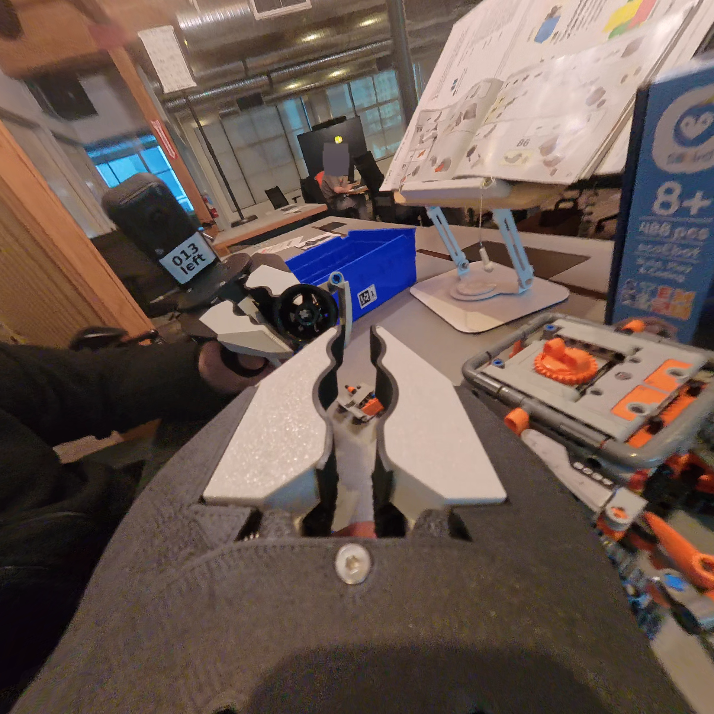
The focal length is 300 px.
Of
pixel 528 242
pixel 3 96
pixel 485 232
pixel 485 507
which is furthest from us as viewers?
pixel 3 96

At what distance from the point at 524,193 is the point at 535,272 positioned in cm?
24.1

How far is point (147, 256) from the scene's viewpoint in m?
0.23

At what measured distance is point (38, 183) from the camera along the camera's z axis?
0.61m

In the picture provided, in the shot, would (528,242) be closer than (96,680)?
No

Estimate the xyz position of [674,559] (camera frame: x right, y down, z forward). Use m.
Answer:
(0.108, 0.069, 0.102)

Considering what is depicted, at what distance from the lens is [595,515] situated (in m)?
0.12

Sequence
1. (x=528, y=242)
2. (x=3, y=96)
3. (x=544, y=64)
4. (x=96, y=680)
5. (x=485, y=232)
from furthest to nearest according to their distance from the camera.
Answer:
(x=3, y=96), (x=485, y=232), (x=528, y=242), (x=544, y=64), (x=96, y=680)

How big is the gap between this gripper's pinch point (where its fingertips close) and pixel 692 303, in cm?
26.1

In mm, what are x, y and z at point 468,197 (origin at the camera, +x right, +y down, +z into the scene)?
(134, -192, 361)

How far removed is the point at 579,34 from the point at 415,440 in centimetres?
45.2

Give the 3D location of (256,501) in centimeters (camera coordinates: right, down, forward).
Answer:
(-2.1, 3.0, 6.3)

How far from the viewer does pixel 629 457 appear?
0.385 ft

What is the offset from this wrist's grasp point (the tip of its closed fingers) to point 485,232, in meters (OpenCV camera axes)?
(0.317, -0.293, 0.589)

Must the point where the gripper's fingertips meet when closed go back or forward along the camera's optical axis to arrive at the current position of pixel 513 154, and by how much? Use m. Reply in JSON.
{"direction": "forward", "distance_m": 0.153}

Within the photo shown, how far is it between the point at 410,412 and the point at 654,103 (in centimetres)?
27.4

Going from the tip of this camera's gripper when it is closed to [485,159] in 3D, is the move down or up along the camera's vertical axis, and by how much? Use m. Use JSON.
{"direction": "up", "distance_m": 0.203}

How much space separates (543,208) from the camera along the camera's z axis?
8.307 feet

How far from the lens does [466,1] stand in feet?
16.39

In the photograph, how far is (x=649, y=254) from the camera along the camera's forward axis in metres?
0.23

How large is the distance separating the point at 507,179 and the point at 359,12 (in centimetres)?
631.2

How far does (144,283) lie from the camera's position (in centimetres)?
225.6

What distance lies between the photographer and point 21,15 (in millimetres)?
3054

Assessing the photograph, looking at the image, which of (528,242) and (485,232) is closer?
(528,242)

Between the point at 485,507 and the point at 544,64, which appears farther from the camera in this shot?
the point at 544,64

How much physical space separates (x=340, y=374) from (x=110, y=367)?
0.28 meters

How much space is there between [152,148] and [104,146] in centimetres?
63.3
